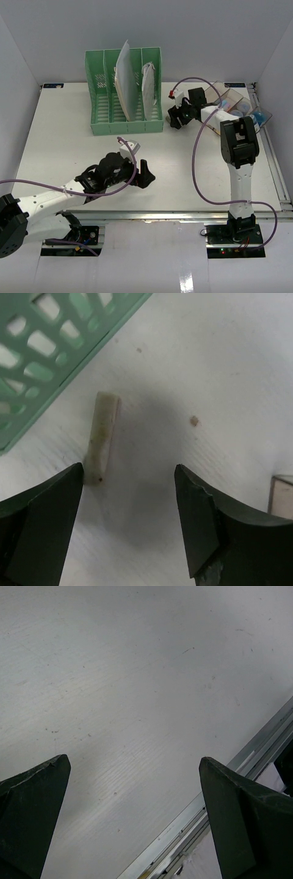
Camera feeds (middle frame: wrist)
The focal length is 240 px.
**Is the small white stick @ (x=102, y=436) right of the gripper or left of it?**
Left.

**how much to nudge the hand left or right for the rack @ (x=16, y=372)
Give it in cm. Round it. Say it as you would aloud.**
Left by four centimetres.

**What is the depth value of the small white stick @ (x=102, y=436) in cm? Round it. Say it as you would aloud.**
Fourteen centimetres.

